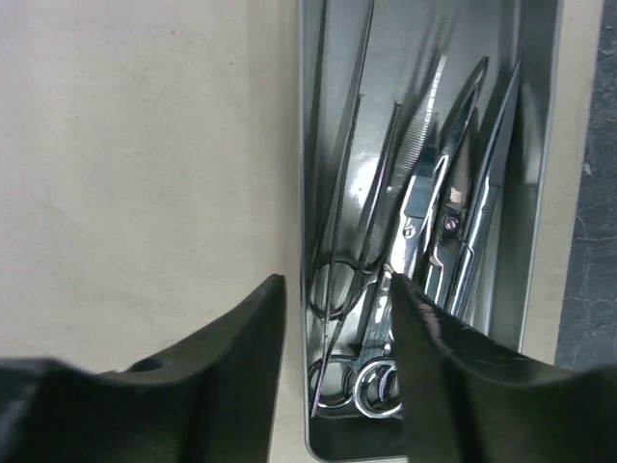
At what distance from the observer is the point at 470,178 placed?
0.170 meters

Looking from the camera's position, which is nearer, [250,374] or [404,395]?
[250,374]

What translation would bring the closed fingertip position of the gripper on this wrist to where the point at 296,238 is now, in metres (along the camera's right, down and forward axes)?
(-0.015, -0.016, 0.025)

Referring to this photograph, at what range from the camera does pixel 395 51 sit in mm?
158

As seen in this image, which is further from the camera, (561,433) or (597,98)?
(597,98)

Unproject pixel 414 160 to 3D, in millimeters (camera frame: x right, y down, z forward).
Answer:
(43, -29, 168)

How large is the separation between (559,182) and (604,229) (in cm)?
3.8

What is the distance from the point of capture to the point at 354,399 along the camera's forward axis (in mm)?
191

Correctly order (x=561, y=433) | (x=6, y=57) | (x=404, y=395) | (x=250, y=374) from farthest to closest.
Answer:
1. (x=6, y=57)
2. (x=404, y=395)
3. (x=250, y=374)
4. (x=561, y=433)

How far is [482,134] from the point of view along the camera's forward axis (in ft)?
0.545

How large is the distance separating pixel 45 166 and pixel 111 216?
2.9 centimetres

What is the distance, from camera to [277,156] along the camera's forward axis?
0.545ft

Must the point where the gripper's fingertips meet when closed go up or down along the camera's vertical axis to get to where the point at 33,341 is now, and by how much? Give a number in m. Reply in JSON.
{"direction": "down", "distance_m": 0.027}

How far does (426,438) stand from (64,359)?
0.523ft

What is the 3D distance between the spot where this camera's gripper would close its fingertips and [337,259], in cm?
2.9

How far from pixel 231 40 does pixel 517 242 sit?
0.470 feet

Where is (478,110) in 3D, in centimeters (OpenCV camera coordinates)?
(6.9, -4.9, 16.4)

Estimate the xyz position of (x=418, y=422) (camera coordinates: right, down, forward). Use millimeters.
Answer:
(26, 45, 96)

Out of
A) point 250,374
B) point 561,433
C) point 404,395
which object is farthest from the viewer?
point 404,395

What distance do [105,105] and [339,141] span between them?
0.288 ft

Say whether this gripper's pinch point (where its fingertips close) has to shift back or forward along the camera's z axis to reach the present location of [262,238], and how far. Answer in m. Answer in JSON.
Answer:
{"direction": "forward", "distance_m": 0.025}

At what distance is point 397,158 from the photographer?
0.549 ft

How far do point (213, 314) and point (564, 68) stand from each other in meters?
0.177

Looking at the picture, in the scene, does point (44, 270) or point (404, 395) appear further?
point (44, 270)

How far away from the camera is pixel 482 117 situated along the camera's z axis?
0.164m

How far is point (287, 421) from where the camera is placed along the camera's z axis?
0.195 m

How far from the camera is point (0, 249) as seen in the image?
0.171m
